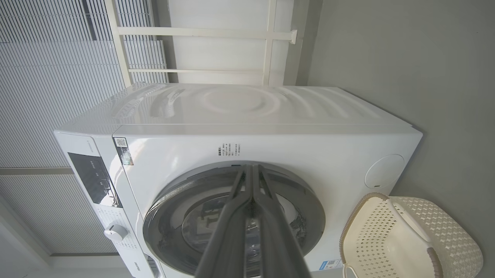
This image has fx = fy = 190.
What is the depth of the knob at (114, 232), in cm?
49.4
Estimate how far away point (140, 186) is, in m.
0.423
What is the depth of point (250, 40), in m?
1.116
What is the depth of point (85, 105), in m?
1.356
